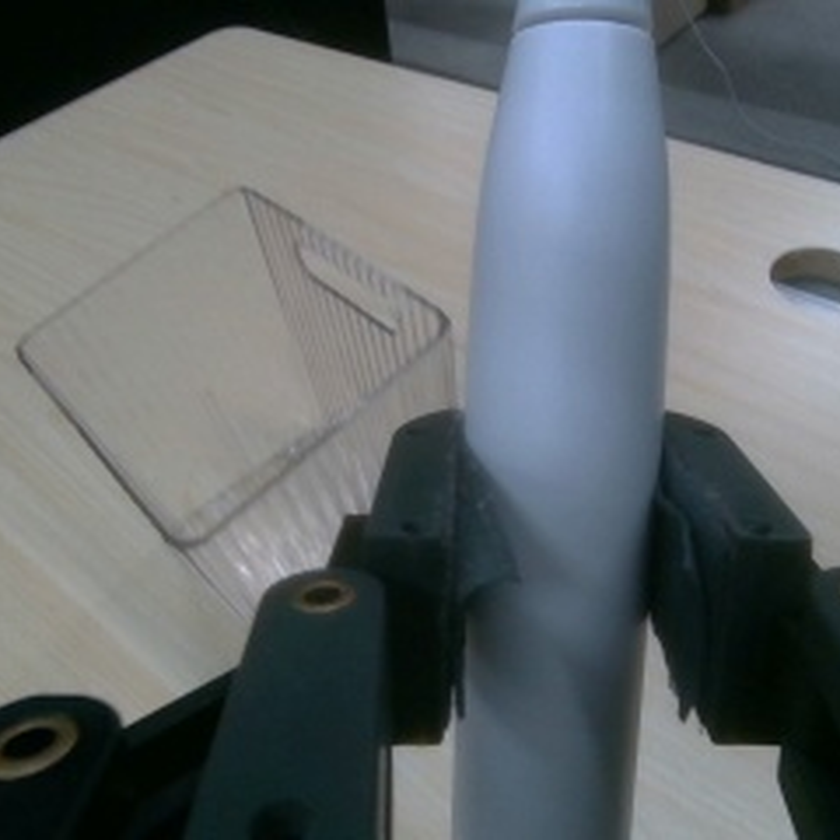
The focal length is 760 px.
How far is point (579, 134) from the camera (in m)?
0.09
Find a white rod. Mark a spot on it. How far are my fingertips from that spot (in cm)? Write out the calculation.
Where the fingertips would meet: at (541, 464), depth ~ 11.2 cm
White rod: at (568, 327), depth ~ 8.6 cm
Ahead = object depth - fingertip depth = 8.6 - 11.2 = -2.6 cm
Right of the fingertips ~ 0.1 cm
Down from the fingertips ~ -1.7 cm
Total distance = sqrt(ahead**2 + right**2 + down**2) = sqrt((-2.6)**2 + 0.1**2 + (-1.7)**2) = 3.1 cm
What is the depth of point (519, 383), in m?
0.09
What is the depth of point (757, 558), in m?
0.07
